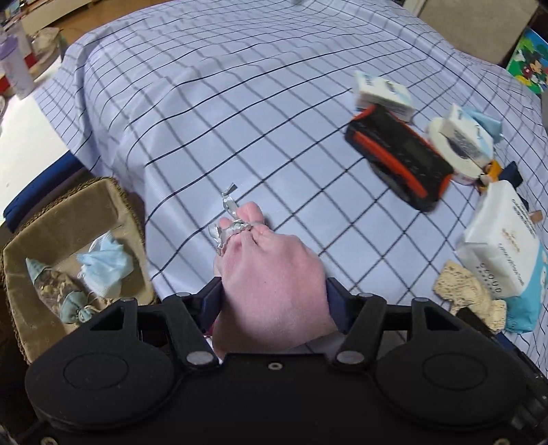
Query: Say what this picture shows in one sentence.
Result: A black gripper is at a tied pink cloth bundle on a grid-patterned cloth, with a basket on the left and various items on the right.
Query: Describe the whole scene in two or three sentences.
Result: A black gripper is positioned at a pink cloth bundle tied near the top, resting on a white cloth with a dark grid pattern. To the left is a tan-lined basket holding a light blue face mask and a crumpled packet. Assorted items, including a black and red object and some white and blue packages, are gathered on the right.
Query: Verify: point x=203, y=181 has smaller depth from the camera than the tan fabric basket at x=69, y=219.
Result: Yes
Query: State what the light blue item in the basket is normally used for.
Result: Covering the nose and mouth
